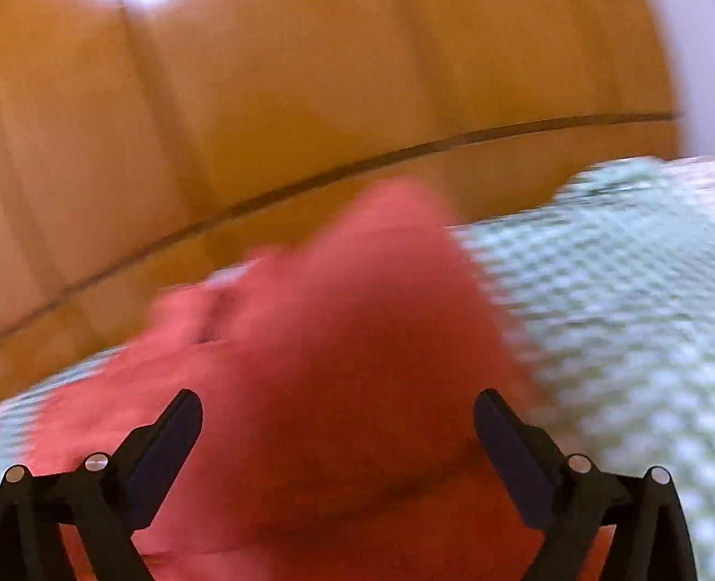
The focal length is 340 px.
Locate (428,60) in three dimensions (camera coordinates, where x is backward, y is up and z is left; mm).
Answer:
(-420, 348, -114)

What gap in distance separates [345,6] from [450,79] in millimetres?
197

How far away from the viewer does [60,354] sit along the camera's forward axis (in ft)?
1.516

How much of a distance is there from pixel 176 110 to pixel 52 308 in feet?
1.397

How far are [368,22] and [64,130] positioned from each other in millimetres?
514

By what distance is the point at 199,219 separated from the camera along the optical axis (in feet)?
1.466

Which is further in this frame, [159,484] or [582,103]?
[582,103]

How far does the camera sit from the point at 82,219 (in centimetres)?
41.0

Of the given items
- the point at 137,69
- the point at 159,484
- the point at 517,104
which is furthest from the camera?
the point at 517,104

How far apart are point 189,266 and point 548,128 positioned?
644 mm

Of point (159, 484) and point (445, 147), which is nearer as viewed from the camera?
point (159, 484)

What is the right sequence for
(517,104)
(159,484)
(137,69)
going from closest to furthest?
(159,484)
(137,69)
(517,104)

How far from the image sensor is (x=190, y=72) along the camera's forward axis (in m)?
0.371

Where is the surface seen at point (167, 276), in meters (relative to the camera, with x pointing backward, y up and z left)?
(-0.465, 0.023, 0.292)

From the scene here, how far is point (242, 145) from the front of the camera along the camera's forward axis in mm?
424

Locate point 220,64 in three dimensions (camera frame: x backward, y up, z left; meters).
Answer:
(-0.376, 0.327, 0.190)

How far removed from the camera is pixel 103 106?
35.7 centimetres

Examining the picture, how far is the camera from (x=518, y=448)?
0.082 m

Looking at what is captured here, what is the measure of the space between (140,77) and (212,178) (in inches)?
8.47

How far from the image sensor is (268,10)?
0.358m

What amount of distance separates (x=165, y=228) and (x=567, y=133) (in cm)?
70.4

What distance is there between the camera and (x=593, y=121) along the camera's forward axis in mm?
481
